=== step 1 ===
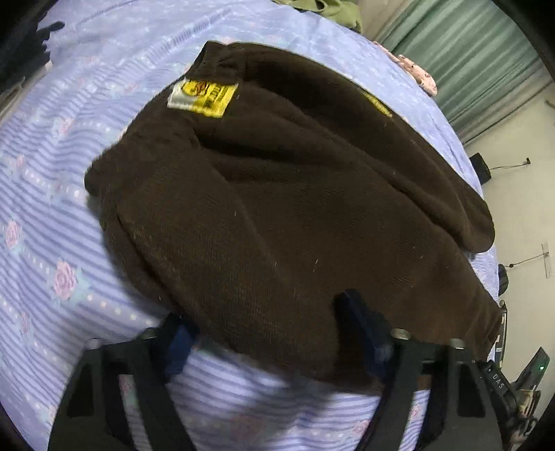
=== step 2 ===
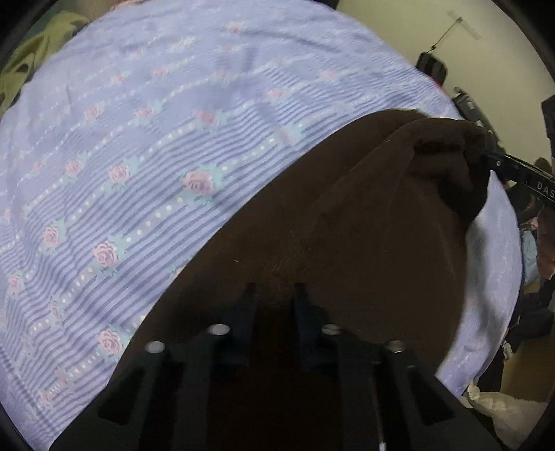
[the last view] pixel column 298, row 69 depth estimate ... 7.7 in
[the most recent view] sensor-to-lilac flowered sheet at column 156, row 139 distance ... 5.5 in
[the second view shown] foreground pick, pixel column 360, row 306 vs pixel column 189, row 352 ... Pixel column 189, row 352
